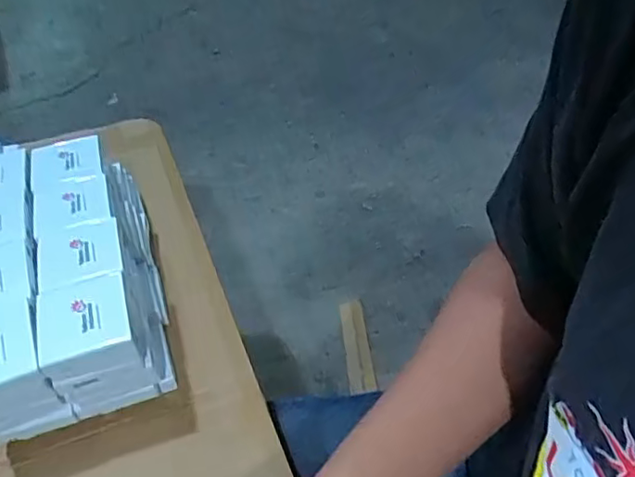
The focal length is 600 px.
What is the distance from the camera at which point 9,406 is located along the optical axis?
550 millimetres

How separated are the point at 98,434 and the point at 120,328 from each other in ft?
0.510

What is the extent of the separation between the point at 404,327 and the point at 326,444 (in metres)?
1.062

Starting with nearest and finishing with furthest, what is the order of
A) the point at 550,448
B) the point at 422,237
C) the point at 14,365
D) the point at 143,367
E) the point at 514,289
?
the point at 550,448 < the point at 514,289 < the point at 14,365 < the point at 143,367 < the point at 422,237

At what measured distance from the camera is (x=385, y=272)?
1787 mm

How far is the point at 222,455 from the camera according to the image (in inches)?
23.51

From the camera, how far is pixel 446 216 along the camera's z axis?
2075mm

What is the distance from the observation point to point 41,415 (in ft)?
1.904

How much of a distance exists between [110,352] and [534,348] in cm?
36.0

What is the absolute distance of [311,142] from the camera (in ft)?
6.329

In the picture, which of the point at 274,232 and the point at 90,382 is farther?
the point at 274,232

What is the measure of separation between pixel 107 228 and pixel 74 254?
4.7 cm

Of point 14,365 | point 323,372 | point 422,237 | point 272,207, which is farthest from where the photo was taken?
point 422,237

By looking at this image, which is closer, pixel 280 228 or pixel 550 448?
pixel 550 448

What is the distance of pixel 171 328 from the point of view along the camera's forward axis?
28.53 inches

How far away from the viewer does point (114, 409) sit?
0.622 meters

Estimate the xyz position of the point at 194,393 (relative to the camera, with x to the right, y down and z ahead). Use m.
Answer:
(-0.135, 0.169, 0.649)

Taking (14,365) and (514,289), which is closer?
(514,289)

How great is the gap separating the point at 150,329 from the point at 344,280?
1105 millimetres

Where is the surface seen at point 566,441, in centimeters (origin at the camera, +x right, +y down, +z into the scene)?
(13.9, 11.3, 34.3)

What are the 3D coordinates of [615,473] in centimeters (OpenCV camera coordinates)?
(13.5, 10.7, 28.0)

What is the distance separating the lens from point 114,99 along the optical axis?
231.4cm

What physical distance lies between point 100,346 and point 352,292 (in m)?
1.240
